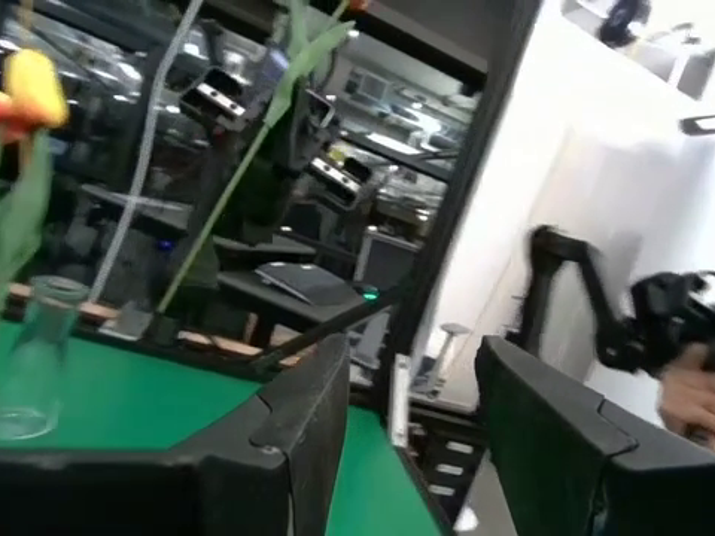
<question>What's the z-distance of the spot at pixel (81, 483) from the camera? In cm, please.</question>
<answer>The spot at pixel (81, 483) sits about 3.5 cm away.</answer>
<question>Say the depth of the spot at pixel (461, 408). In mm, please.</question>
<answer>919 mm, roughly.</answer>
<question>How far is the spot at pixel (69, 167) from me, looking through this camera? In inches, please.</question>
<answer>That's 128.0 in.</answer>
